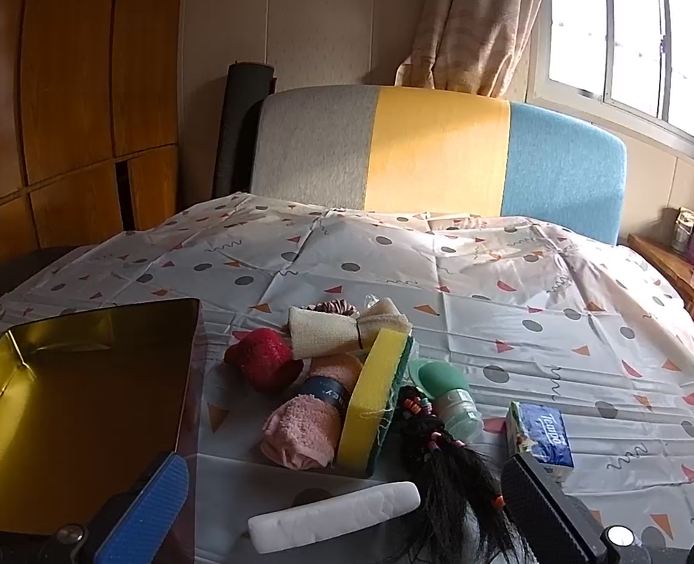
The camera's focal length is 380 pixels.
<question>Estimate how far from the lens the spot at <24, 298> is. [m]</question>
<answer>Approximately 0.505 m.</answer>
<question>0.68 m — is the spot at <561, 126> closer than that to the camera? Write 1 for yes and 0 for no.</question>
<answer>0</answer>
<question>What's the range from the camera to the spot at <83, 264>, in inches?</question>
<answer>Somewhere near 24.9 in.</answer>
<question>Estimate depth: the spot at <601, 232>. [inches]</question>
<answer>I'd say 35.5 in.</answer>
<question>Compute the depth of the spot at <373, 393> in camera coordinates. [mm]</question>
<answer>I'd estimate 244 mm.</answer>
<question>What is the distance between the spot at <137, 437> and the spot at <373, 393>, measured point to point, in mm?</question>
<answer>About 211 mm, straight-line.</answer>
